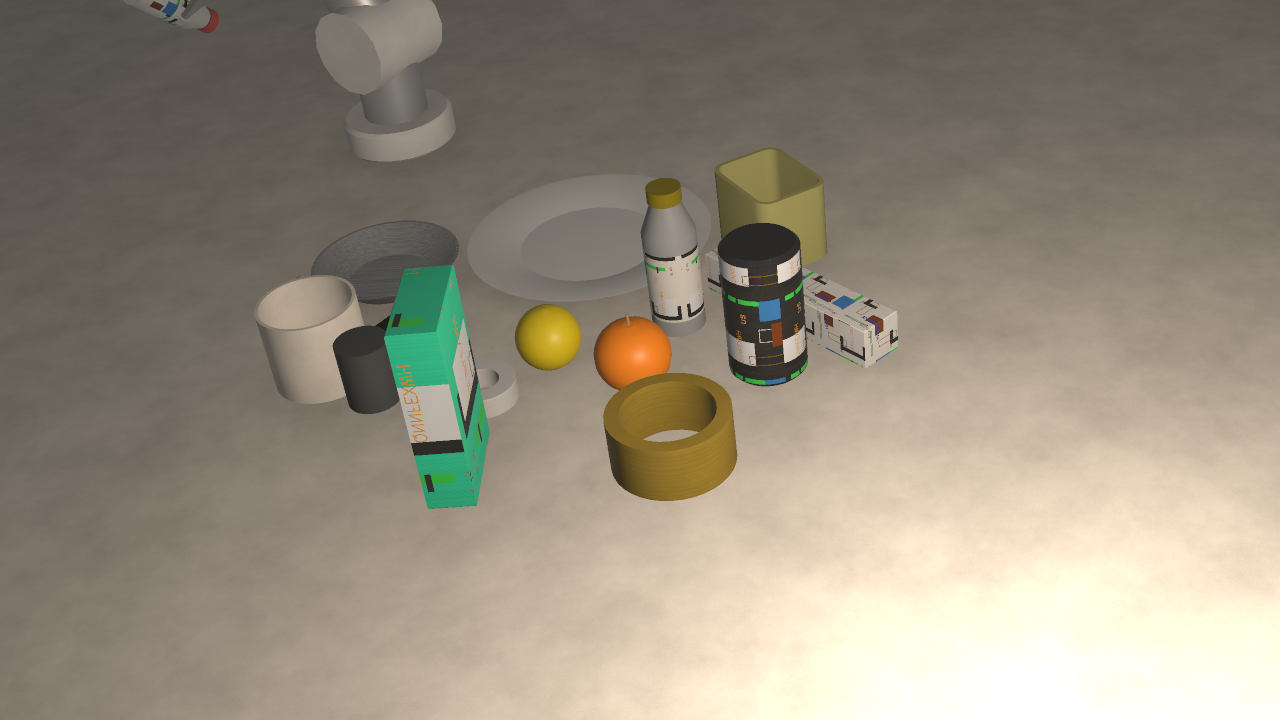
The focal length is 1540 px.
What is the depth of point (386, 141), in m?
1.67
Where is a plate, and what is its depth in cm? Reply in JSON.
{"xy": [572, 239], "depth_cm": 149.9}
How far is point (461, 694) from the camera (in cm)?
103.1
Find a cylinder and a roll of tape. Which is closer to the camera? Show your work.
Cylinder: at (366, 370), depth ≈ 128.2 cm
Roll of tape: at (677, 459), depth ≈ 114.6 cm
Depths: 114.6 < 128.2
Closer: roll of tape
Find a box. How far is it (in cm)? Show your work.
Position in the image: (438, 386)
Edges: (411, 268), (463, 506)
Apparent size = sqrt((463 - 411)^2 + (506 - 268)^2) = 244 px
Actual size ≈ 18.6 cm
Depth = focal length * actual size / apparent size = 1540 * 18.6 / 244 = 117.4 cm
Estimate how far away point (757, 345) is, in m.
1.25
